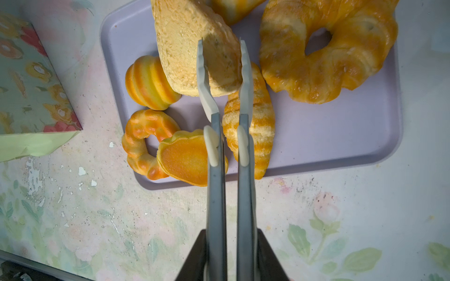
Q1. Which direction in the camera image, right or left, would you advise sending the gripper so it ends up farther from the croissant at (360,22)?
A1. left

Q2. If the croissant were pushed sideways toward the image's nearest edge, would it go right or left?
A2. right

